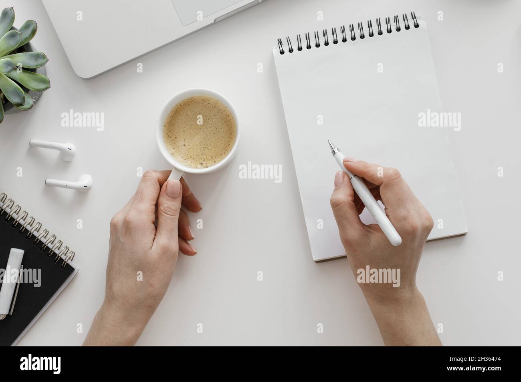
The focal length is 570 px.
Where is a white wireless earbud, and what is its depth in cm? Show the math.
Location: (73, 185)
Opposite edges: (45, 183), (91, 183)
Size in pixels = 91 - 45 = 46 px
Real size: about 4.3 cm
Depth = focal length * real size / size in pixels = 570 * 4.3 / 46 = 53.3 cm
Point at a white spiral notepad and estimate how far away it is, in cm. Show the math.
Location: (366, 119)
Opposite edges: (333, 27), (429, 238)
Size in pixels = sqrt((429 - 333)^2 + (238 - 27)^2) = 232 px
Real size: about 21.4 cm
Depth = focal length * real size / size in pixels = 570 * 21.4 / 232 = 52.6 cm
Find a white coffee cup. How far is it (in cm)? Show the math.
Location: (161, 125)
Opposite edges: (180, 178), (201, 89)
Size in pixels = sqrt((201 - 180)^2 + (178 - 89)^2) = 91 px
Real size: about 8.0 cm
Depth = focal length * real size / size in pixels = 570 * 8.0 / 91 = 50.1 cm
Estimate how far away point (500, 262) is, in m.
0.532
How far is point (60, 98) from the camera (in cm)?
55.1
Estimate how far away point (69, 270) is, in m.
0.540
